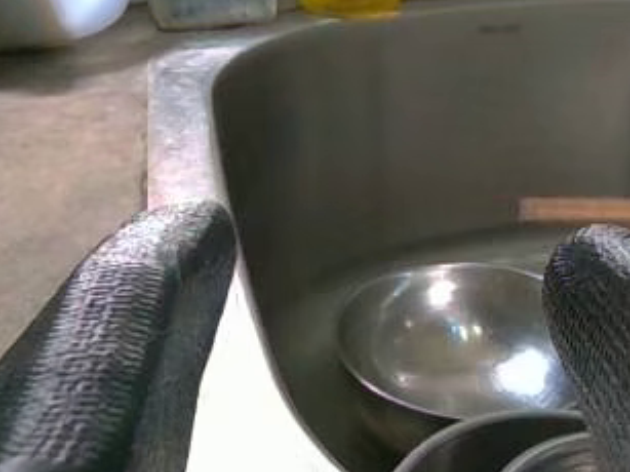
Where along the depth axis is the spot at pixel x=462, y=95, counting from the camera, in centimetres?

54.7 centimetres

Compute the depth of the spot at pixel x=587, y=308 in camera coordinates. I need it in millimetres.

93 millimetres

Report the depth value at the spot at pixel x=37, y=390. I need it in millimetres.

64 millimetres

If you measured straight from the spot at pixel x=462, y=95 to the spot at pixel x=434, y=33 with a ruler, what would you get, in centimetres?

4.5 centimetres

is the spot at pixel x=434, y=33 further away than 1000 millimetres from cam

no

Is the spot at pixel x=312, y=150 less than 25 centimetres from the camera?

no

